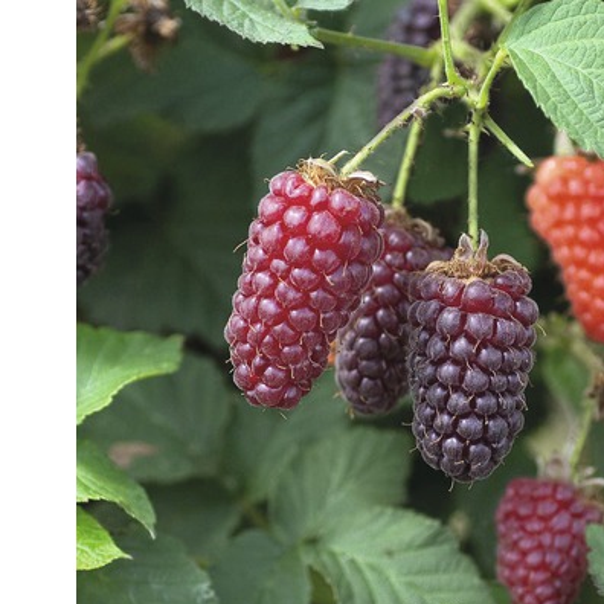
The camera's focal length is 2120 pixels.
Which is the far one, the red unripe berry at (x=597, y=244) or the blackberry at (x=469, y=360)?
The red unripe berry
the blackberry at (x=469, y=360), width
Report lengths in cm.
2.0 centimetres
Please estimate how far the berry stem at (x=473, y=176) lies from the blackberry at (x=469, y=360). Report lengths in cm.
3.4 centimetres
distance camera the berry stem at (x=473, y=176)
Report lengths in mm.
356 millimetres
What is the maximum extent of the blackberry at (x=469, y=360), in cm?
4.0 centimetres
